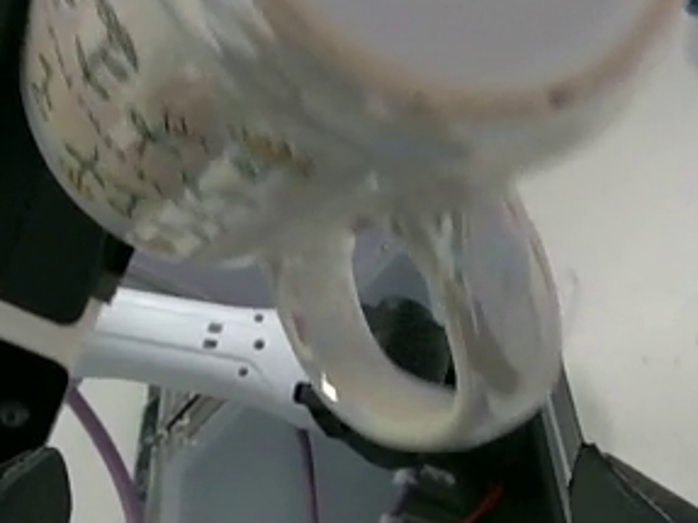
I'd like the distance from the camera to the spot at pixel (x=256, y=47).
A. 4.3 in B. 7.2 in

A

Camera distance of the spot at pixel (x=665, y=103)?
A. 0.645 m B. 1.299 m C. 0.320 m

A

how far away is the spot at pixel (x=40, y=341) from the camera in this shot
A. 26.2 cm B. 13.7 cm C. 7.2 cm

A

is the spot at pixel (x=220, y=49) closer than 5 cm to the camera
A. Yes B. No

B

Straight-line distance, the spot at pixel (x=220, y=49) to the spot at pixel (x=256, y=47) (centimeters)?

0.5 cm

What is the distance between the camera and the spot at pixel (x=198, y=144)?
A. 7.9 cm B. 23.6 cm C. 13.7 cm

C

